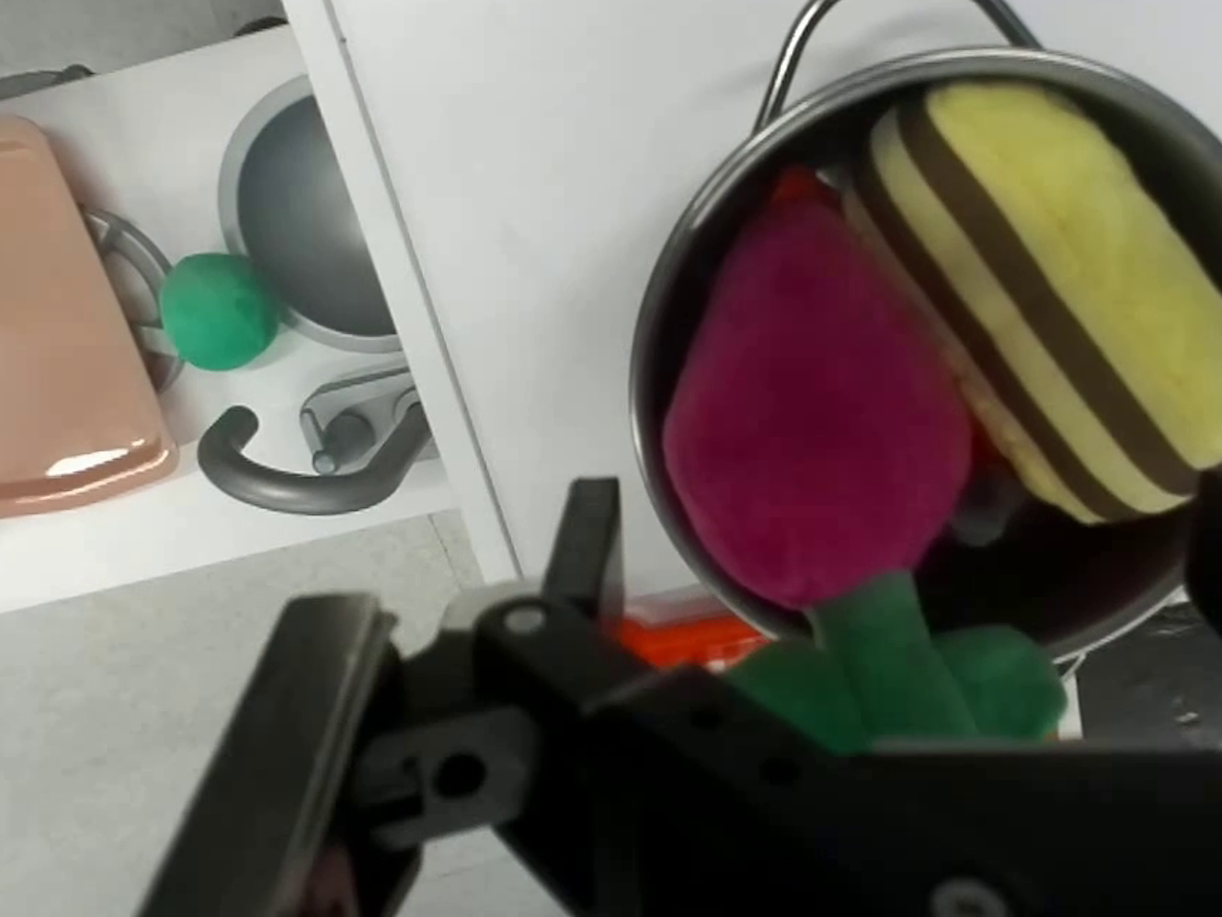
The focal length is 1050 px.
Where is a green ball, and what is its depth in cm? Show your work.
Position in the image: (219, 312)
Endpoints: (184, 258), (248, 361)
Apparent size = √((248 - 184)² + (361 - 258)²) = 121 px
Physical size ≈ 6.6 cm
Distance = focal length × physical size / apparent size = 1050 × 6.6 / 121 = 57.3 cm
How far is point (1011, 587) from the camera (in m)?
0.21
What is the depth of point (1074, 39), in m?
0.22
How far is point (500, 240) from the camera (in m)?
0.24
